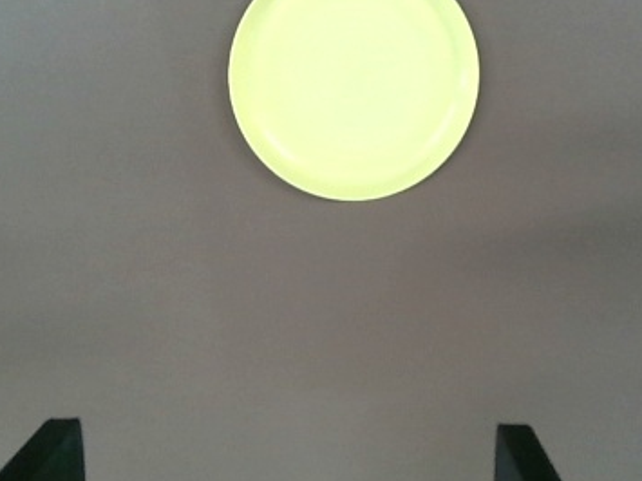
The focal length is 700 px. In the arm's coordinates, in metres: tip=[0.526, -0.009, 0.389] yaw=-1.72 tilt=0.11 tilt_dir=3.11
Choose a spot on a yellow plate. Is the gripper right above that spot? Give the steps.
Yellow plate: pixel (351, 56)
Going straight down, the gripper lands at: (317, 153)
Error right in the picture ~ 0.027 m
Error up in the picture ~ 0.073 m
Picture right, in the arm's axes = (cos(yaw), sin(yaw)) = (cos(-1.72), sin(-1.72)) = (-0.149, -0.989)
Picture up, in the arm's axes = (-sin(yaw), cos(yaw)) = (0.989, -0.149)
Move = error right * picture right + error up * picture up = 0.027 * (-0.149, -0.989) + 0.073 * (0.989, -0.149) = (0.068, -0.038) m
Target = tip + move = (0.526, -0.009) + (0.068, -0.038) = (0.594, -0.047) m
Length of the move = sqrt(0.068**2 + (-0.038)**2) = 0.078 m
Lined up (within 0.02 m)? 0.078 >= 0.02, so no
